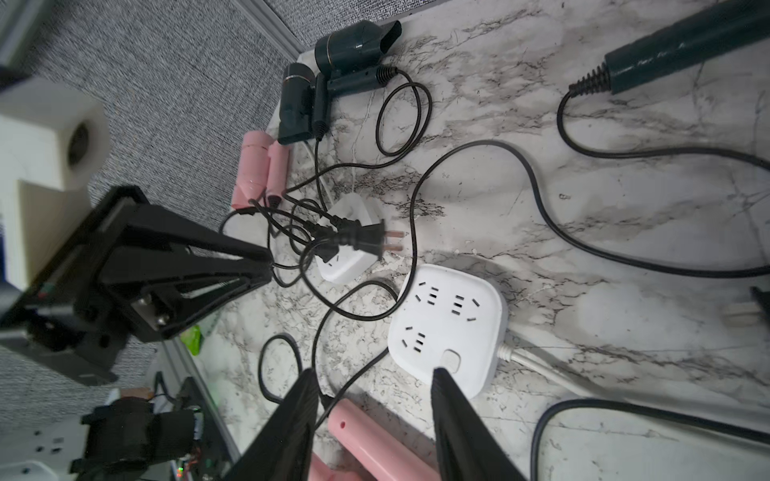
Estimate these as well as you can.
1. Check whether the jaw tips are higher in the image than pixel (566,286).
No.
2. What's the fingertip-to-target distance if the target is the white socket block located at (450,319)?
Looks like 0.163m.
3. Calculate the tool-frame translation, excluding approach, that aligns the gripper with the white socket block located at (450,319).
You'd move 0.066m right and 0.085m down.
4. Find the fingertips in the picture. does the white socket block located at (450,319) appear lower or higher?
The white socket block located at (450,319) is higher in the picture.
